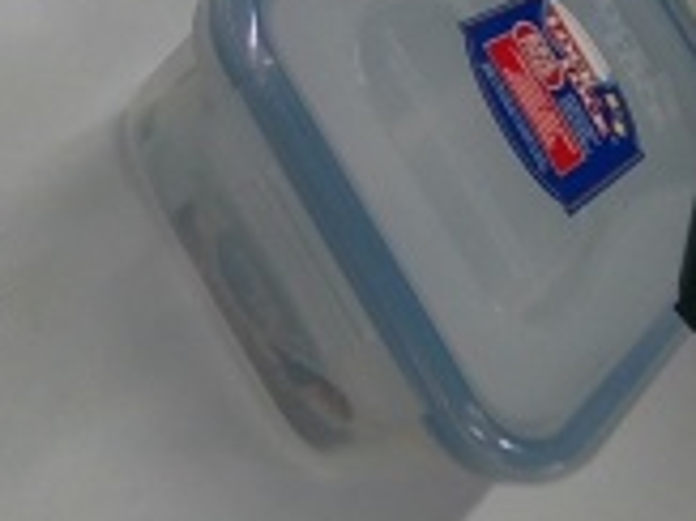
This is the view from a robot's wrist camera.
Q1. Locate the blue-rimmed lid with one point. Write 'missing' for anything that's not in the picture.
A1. <476, 125>

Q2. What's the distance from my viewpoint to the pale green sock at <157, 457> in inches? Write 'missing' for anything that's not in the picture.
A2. missing

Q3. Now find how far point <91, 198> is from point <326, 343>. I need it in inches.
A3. 2in.

